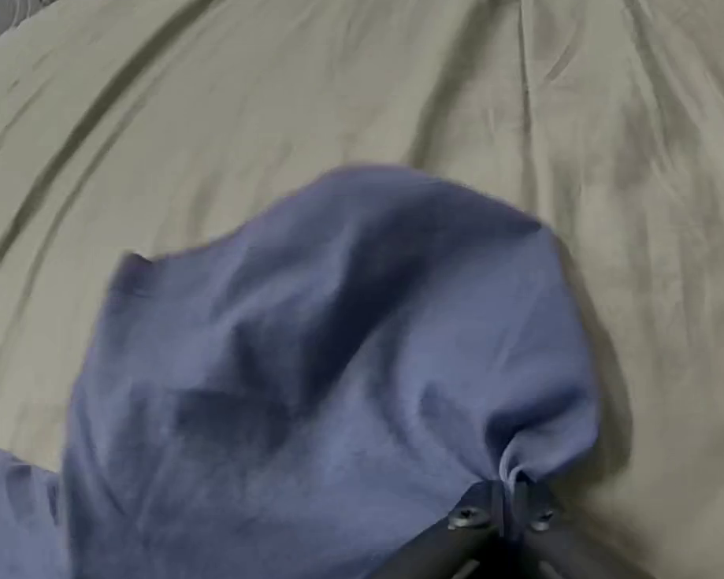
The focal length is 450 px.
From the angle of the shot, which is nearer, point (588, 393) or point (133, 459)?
point (588, 393)

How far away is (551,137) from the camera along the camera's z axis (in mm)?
175

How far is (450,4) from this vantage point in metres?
0.260

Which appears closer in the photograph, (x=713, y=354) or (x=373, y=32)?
(x=713, y=354)

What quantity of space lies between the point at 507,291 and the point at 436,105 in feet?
0.361

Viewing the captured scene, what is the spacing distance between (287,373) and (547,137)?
0.466 ft

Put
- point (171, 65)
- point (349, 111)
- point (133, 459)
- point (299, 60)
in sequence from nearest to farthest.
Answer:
point (133, 459) < point (349, 111) < point (299, 60) < point (171, 65)

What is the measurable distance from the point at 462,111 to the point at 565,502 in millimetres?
169

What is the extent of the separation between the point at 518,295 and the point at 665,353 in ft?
0.172

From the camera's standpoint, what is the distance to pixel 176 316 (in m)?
0.167

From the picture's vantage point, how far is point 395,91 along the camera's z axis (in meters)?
0.212

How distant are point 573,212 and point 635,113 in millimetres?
78

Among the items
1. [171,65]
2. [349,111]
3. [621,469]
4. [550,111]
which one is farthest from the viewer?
[171,65]

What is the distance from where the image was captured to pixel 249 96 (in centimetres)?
24.0

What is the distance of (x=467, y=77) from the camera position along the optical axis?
0.684ft

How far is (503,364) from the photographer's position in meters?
0.123

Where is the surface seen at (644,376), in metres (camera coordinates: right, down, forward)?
(0.085, 0.028, 0.117)

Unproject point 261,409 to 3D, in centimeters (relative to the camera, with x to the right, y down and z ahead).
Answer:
(-3.4, 3.7, 14.1)

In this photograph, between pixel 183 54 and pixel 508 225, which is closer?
pixel 508 225

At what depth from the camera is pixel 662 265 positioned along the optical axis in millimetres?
133

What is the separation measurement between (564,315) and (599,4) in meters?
0.255

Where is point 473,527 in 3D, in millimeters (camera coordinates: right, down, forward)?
(20, 48, 81)

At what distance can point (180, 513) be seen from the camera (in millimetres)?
131
